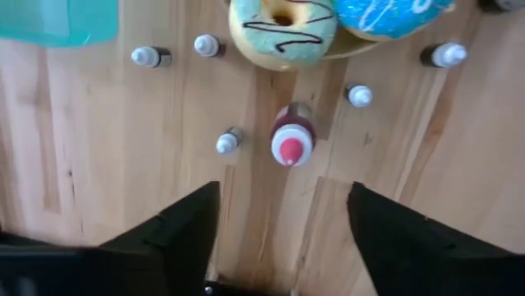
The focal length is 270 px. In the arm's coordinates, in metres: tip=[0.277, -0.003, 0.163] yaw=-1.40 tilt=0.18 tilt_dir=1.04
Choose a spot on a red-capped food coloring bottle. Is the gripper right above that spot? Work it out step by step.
Red-capped food coloring bottle: at (292, 141)
Going straight down, the gripper lands at: (294, 157)
Gap right in the image ~ -0.001 m
Gap up in the image ~ 0.009 m
Image right, in the arm's axes = (cos(yaw), sin(yaw)) = (cos(-1.40), sin(-1.40)) = (0.170, -0.985)
Image up, in the arm's axes = (-sin(yaw), cos(yaw)) = (0.985, 0.170)
Move = gap right * image right + gap up * image up = -0.001 * (0.170, -0.985) + 0.009 * (0.985, 0.170) = (0.009, 0.003) m
New position = tip + move = (0.277, -0.003) + (0.009, 0.003) = (0.286, 0.000) m
Length of the move = sqrt(0.009**2 + 0.003**2) = 0.009 m
Lined up (within 0.02 m)? 0.009 < 0.02, so yes
